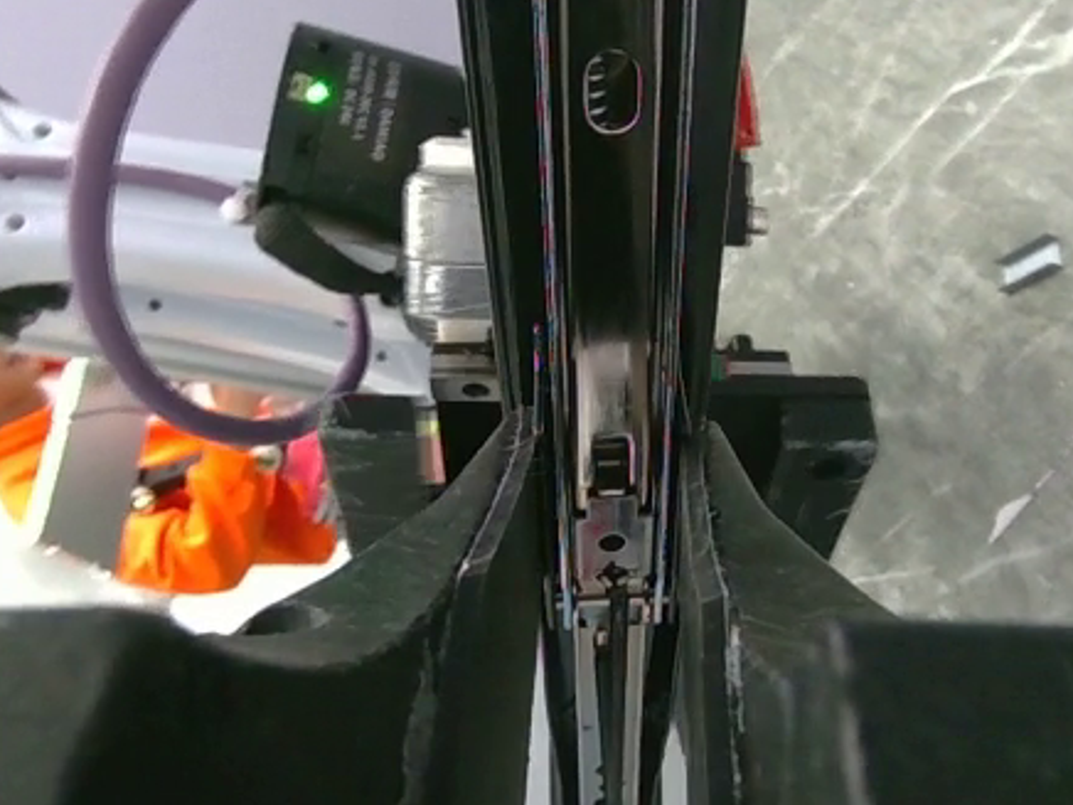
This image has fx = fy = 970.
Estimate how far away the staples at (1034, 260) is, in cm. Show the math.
Physical span ≈ 2.8 cm
Endpoints: (998, 279), (1062, 247)
Span in pixels = sqrt((1062 - 998)^2 + (279 - 247)^2) = 72 px
Depth = focal length * physical span / span in pixels = 970 * 2.8 / 72 = 37.7 cm
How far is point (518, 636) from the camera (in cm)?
11.5
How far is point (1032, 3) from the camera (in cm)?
39.8
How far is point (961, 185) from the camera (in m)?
0.414
